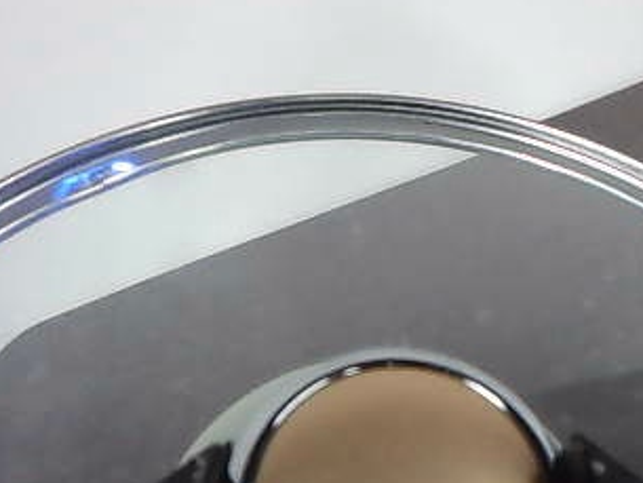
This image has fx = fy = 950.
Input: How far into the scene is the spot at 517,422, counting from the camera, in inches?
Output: 4.5 inches
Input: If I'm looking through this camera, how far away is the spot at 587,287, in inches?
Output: 27.7 inches
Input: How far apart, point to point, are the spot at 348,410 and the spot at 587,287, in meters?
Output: 0.620 meters
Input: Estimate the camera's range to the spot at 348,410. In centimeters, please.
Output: 11.4 centimeters
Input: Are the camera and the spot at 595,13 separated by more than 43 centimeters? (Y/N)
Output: Y
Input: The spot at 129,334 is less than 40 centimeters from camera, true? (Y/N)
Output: N
